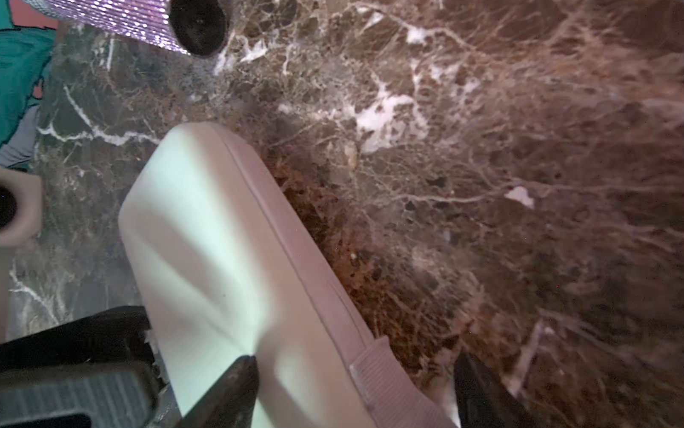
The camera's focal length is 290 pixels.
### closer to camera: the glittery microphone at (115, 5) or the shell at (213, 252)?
the shell

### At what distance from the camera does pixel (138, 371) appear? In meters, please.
0.085 metres

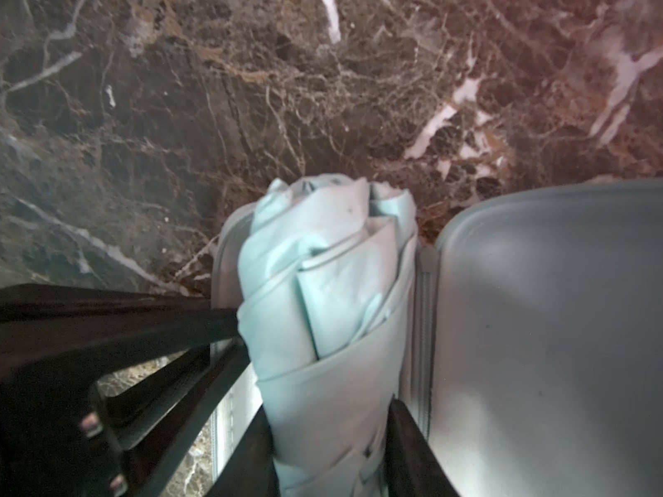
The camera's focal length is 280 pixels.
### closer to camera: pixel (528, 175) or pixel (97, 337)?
pixel (97, 337)

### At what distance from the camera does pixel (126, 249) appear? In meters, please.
0.137 metres

